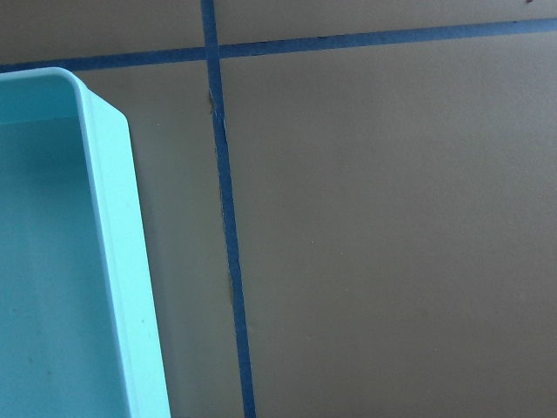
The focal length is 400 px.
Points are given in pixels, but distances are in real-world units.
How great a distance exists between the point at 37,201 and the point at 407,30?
0.331 m

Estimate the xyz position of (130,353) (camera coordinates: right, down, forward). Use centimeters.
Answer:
(-9.4, 9.3, 25.4)

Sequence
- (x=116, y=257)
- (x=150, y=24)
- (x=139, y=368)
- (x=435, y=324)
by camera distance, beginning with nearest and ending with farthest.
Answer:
1. (x=116, y=257)
2. (x=139, y=368)
3. (x=150, y=24)
4. (x=435, y=324)

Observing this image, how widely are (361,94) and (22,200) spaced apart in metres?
0.289

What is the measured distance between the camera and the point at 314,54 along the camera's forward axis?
1.069 ft

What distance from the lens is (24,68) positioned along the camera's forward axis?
0.318 metres

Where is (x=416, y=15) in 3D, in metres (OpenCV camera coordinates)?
(0.111, -0.156, 0.326)

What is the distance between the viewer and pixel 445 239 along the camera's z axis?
1.139ft

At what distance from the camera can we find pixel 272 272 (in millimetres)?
344

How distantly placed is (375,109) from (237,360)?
24.4cm

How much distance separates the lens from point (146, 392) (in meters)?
0.283

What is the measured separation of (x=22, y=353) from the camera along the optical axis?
33.7cm

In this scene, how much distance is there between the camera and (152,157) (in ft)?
1.080

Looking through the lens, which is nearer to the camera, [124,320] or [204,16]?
[124,320]

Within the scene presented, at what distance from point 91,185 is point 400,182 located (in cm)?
23.7

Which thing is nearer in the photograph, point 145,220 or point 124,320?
point 124,320

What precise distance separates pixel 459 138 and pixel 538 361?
0.707 feet

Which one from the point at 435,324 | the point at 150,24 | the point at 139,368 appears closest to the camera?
the point at 139,368

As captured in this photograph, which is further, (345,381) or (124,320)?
(345,381)

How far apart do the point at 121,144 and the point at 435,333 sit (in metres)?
0.305

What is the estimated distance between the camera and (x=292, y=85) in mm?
328

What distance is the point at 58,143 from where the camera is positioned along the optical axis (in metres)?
0.321

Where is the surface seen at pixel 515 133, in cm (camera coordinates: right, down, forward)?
(20.0, -6.3, 34.0)
